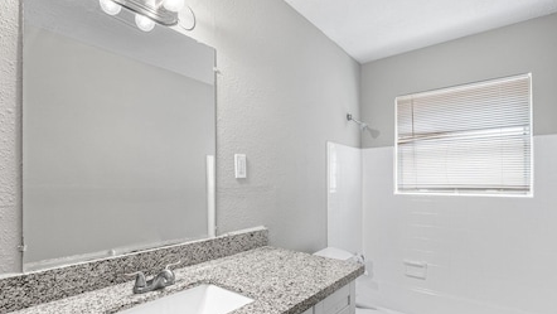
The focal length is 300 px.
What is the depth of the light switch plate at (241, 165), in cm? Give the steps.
Edge pixels: (240, 153), (241, 179)
Physical size: about 13.7 cm
Size in the image = sqrt((241 - 240)^2 + (179 - 153)^2) = 26 px
Depth = focal length * physical size / size in the image = 300 * 13.7 / 26 = 158.1 cm
